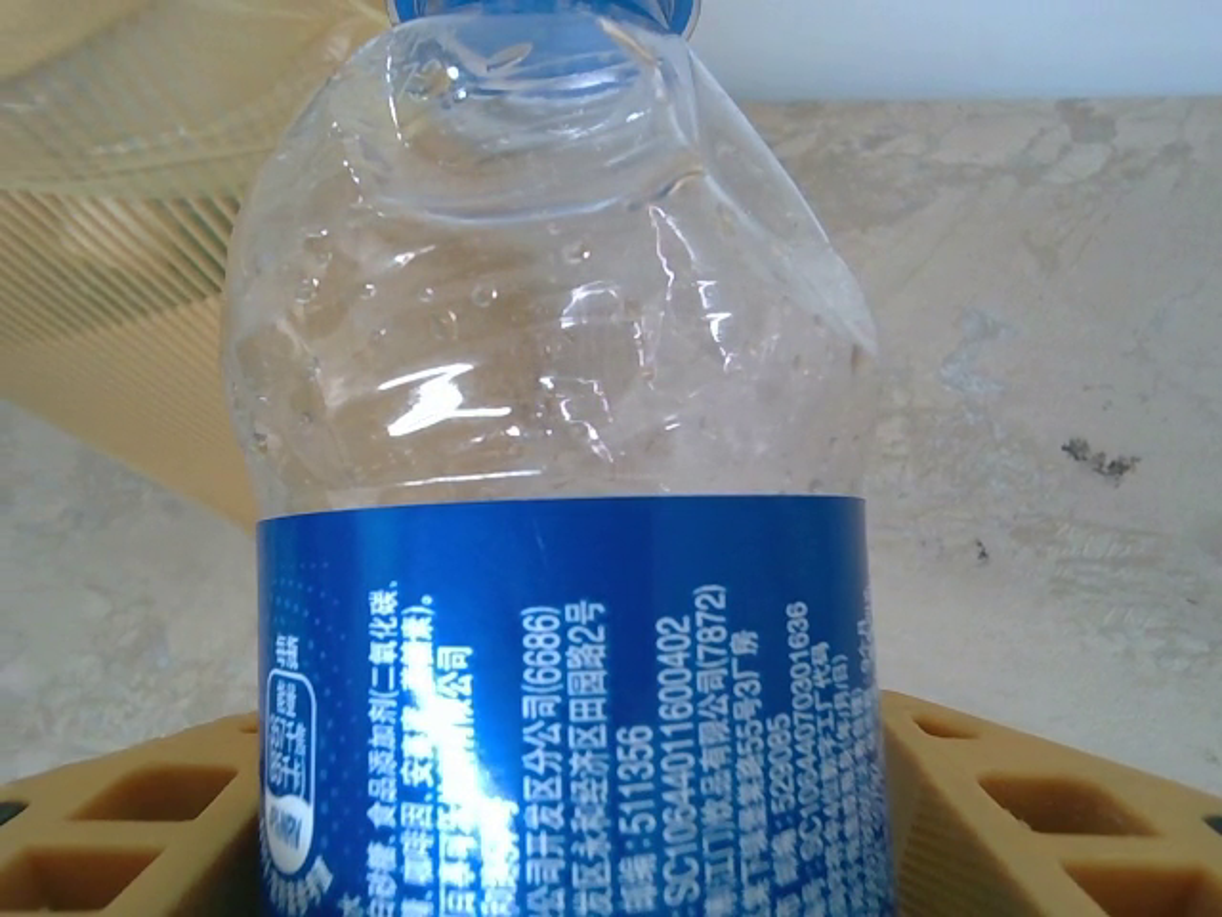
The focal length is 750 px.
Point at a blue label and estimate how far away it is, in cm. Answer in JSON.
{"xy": [548, 707], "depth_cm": 5.4}
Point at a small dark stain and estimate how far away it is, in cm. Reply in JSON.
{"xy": [1100, 463], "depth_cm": 35.3}
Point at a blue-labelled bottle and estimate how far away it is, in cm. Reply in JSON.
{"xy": [548, 335], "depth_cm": 8.0}
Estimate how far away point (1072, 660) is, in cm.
31.3
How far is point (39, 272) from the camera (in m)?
0.241
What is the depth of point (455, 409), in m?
0.078
